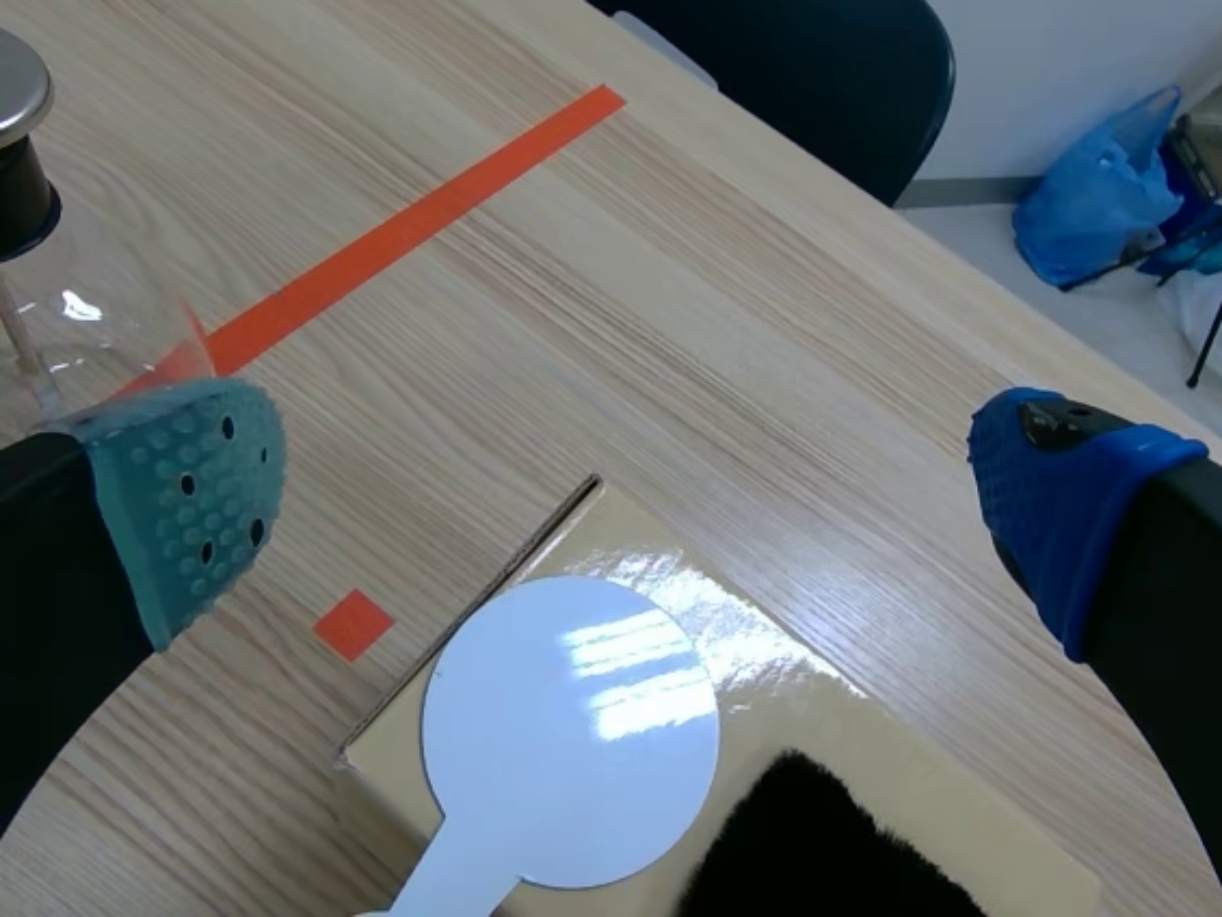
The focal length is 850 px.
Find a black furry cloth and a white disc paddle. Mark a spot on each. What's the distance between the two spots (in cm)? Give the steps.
Black furry cloth: pixel (801, 851), depth ≈ 19.2 cm
White disc paddle: pixel (569, 706), depth ≈ 19.7 cm
Gap across the image ≈ 6.2 cm
Depth gap = 19.7 - 19.2 = 0.5 cm
Straight-line distance = √(gap across the image² + depth gap²) = √(6.2² + 0.5²) = 6.2 cm
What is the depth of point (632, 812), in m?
0.189
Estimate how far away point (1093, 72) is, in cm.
154.5
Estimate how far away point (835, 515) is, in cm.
38.2
